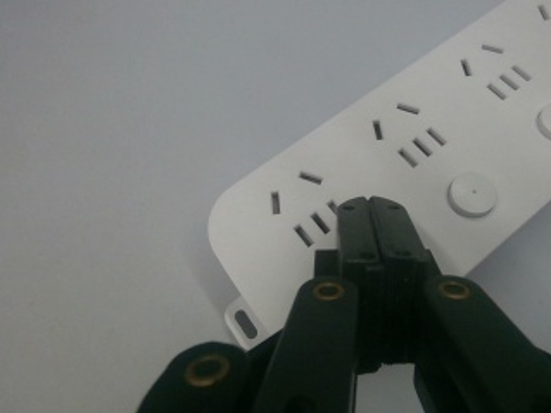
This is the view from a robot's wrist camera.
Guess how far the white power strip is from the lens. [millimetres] Roughly 124 mm from the viewpoint.
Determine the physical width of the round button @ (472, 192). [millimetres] 15 mm, roughly.
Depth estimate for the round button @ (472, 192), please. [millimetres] Close to 115 mm.
